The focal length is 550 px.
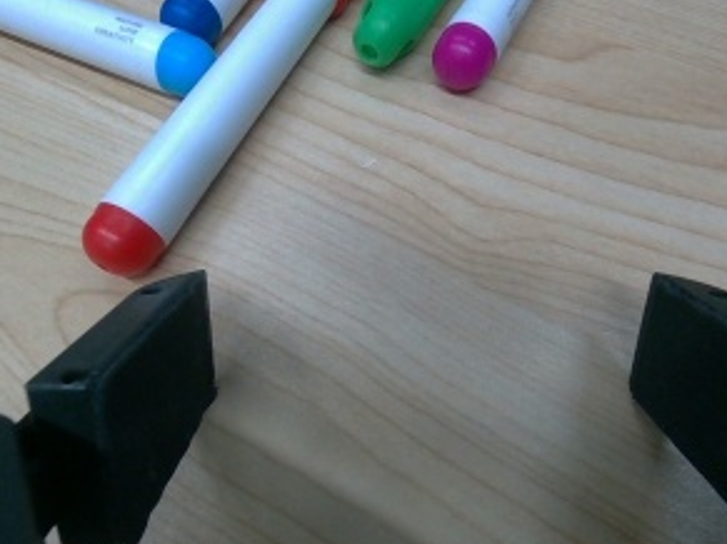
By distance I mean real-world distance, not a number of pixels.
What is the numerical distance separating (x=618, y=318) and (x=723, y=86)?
0.250 ft

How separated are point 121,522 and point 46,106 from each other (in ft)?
0.380

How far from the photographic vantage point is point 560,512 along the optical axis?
90 mm

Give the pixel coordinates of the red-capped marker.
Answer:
(216, 131)

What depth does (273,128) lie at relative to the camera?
13.3 centimetres

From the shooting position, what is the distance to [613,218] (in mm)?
119

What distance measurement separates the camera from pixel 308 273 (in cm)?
11.4

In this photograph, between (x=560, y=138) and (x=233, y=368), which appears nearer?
(x=233, y=368)

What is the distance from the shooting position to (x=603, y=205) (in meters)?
0.120

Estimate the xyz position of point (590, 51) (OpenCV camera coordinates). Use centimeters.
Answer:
(6.1, -5.9, 14.4)

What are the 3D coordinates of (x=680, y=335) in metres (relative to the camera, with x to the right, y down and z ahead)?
(0.046, 0.009, 0.078)

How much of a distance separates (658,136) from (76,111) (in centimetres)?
14.3

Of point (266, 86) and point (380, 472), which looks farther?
point (266, 86)

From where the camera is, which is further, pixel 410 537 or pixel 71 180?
pixel 71 180

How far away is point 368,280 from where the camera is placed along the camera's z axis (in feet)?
0.369

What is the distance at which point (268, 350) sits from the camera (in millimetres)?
106

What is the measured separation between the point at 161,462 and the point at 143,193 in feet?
0.188

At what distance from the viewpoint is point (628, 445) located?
0.096 meters
